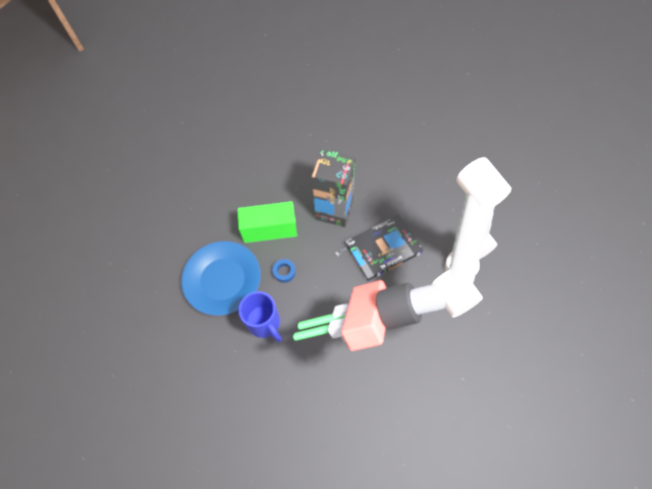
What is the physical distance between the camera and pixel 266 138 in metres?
1.37

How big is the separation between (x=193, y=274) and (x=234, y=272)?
0.10 metres

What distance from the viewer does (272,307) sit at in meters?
1.16

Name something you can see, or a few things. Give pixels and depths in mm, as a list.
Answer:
- box (383, 248): 1211 mm
- plate (220, 277): 1208 mm
- mug (259, 314): 1169 mm

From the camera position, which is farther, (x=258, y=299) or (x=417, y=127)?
(x=417, y=127)

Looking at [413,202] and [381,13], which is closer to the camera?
[413,202]

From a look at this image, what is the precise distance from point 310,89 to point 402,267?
1.928ft

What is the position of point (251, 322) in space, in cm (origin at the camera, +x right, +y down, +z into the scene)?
(-17.0, 17.7, 116.2)

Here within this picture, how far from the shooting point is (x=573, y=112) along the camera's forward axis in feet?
4.55

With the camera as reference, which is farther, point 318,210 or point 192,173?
point 192,173

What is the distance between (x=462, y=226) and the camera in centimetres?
79.2

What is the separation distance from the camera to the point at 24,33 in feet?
5.09

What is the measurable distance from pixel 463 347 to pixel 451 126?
600mm

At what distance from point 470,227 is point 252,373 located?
0.59 meters

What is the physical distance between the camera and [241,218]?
3.900 feet

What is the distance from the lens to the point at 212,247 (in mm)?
1229

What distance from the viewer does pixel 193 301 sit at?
1174 mm

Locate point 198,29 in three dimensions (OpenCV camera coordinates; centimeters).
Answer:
(-38.6, -65.1, 154.3)
